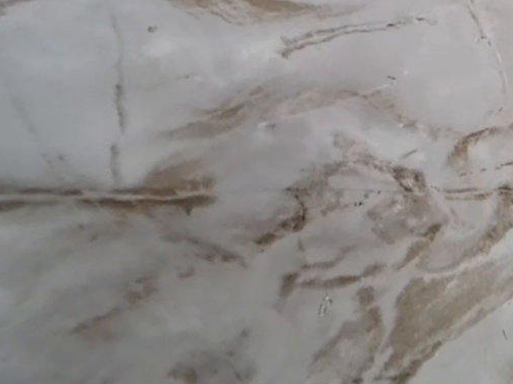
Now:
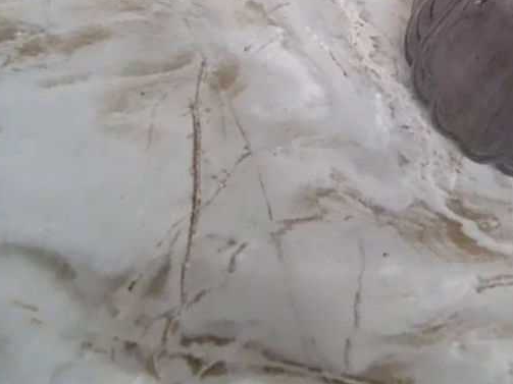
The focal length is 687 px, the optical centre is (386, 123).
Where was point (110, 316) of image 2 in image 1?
out of view
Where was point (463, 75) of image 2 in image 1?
out of view
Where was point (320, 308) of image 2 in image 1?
[66, 112]
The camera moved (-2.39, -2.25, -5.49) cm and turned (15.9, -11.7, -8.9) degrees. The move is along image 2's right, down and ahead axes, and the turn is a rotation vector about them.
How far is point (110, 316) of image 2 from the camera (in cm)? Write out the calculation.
In image 1: out of view, so can't triangulate
Estimated depth ≈ 21.2 cm
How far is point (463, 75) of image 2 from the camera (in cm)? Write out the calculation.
In image 1: out of view, so can't triangulate
Estimated depth ≈ 26.2 cm
